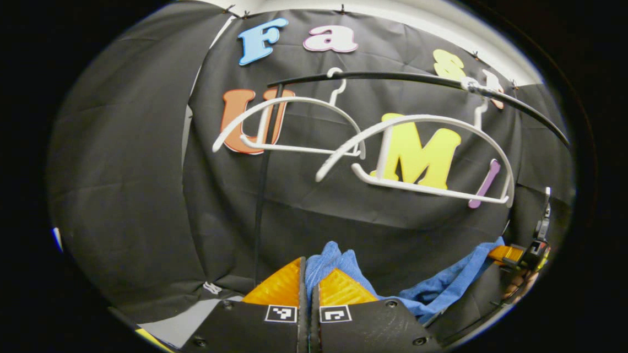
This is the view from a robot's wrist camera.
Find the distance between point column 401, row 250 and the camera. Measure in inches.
24.8
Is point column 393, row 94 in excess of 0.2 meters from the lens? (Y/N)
Y.
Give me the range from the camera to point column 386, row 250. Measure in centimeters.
62.8
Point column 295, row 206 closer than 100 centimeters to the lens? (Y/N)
Y.
